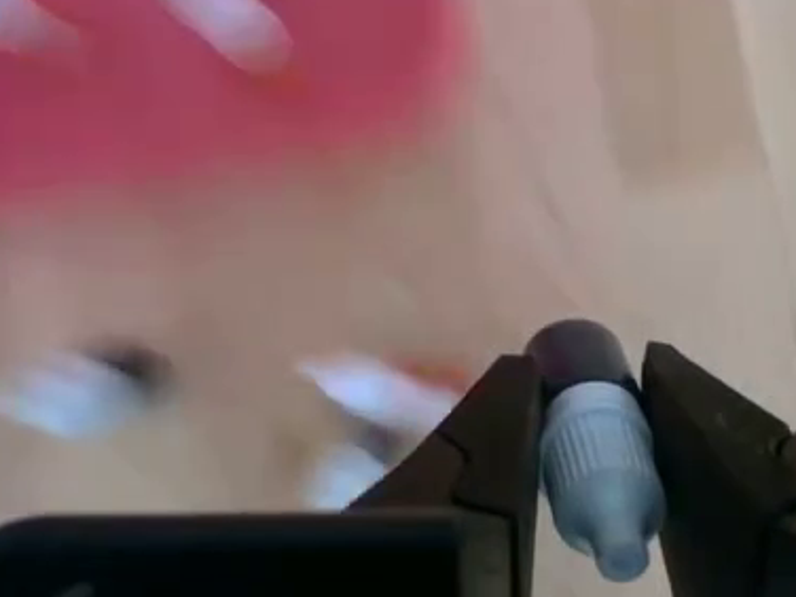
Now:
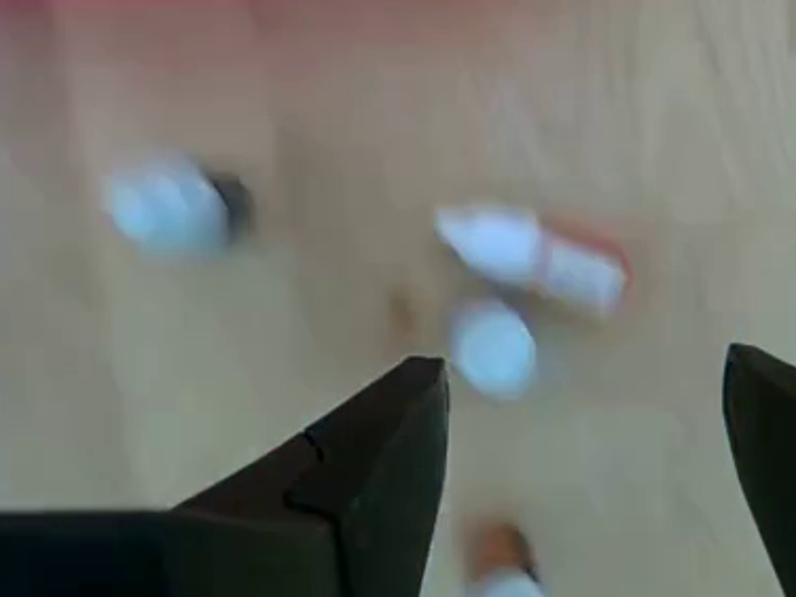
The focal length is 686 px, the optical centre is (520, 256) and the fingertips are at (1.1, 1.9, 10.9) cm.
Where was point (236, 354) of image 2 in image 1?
[155, 500]
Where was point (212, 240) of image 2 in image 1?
[124, 410]
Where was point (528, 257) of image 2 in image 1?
[384, 397]
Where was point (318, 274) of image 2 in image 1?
[220, 424]
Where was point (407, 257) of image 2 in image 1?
[293, 404]
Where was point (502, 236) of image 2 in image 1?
[364, 383]
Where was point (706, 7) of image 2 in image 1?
[539, 162]
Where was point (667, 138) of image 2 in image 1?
[515, 280]
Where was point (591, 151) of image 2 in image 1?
[445, 298]
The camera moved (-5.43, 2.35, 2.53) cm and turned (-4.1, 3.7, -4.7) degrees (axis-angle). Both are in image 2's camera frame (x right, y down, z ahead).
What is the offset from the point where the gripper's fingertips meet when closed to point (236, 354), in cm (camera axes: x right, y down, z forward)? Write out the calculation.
In image 1: (155, 500)
Lens distortion: small
Corrected for the turn = (155, 500) rotated by (4.1, -3.7, 4.7) degrees = (87, 421)
Shift in x = 87 - 236 = -149 px
Pixels from centre = 87 - 520 = -433 px
Depth = (focal length · move right - pixels from centre · move ahead) / shift = (686 · (-5.43) - (-433) · 2.53) / (-149) = (-3724.98 - (-1095.49)) / (-149) = -2629.49 / (-149) = 17.6 cm
Right of the camera = (x - centre x) · depth / focal length = (236 - 520) · 17.6 / 686 = -7.3 cm
Down from the camera = (y - centre y) · depth / focal length = (354 - 256) · 17.6 / 686 = 2.5 cm
From the fingertips = (right, down, depth) - fingertips = (-7.3, 2.5, 17.6) - (1.1, 1.9, 10.9) = (-8.4, 0.6, 6.7) cm
If I closed now, would that point be between the fingertips? no
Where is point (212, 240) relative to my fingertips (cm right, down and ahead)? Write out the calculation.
In image 1: (124, 410)
Lens distortion: small
Corrected for the turn = (124, 410) rotated by (4.1, -3.7, 4.7) degrees = (58, 329)
Shift in x = 58 - 212 = -154 px
Pixels from centre = 58 - 520 = -462 px
Depth = (focal length · move right - pixels from centre · move ahead) / shift = (686 · (-5.43) - (-462) · 2.53) / (-154) = (-3724.98 - (-1168.86)) / (-154) = -2556.12 / (-154) = 16.6 cm
Right of the camera = (x - centre x) · depth / focal length = (212 - 520) · 16.6 / 686 = -7.5 cm
Down from the camera = (y - centre y) · depth / focal length = (240 - 256) · 16.6 / 686 = -0.4 cm
From the fingertips = (right, down, depth) - fingertips = (-7.5, -0.4, 16.6) - (1.1, 1.9, 10.9) = (-8.6, -2.3, 5.7) cm
If I closed now, would that point be between the fingertips? no
